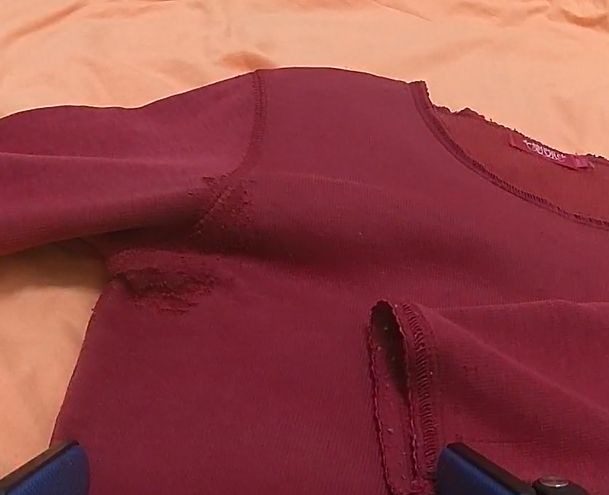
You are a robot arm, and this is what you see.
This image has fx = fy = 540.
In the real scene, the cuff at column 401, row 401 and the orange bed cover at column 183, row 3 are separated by 17.7 in, point to point.
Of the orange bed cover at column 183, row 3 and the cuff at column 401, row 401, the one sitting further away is the orange bed cover.
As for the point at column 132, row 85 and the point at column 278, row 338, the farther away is the point at column 132, row 85.
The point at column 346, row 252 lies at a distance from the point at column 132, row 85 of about 7.7 in.
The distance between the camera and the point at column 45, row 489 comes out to 4.2 in.
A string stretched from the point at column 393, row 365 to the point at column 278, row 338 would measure 1.6 in.
